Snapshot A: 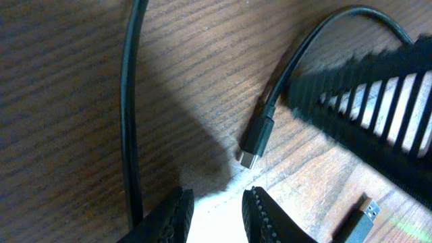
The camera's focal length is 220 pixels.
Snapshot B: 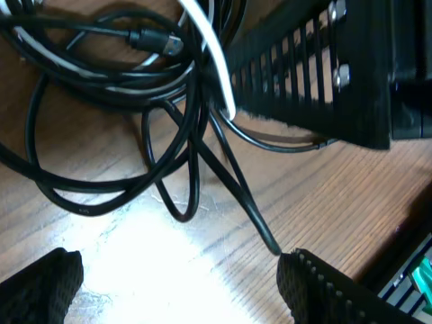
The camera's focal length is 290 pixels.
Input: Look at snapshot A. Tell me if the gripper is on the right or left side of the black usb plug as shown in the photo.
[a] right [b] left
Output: [b] left
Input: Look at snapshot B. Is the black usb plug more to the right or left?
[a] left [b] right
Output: [a] left
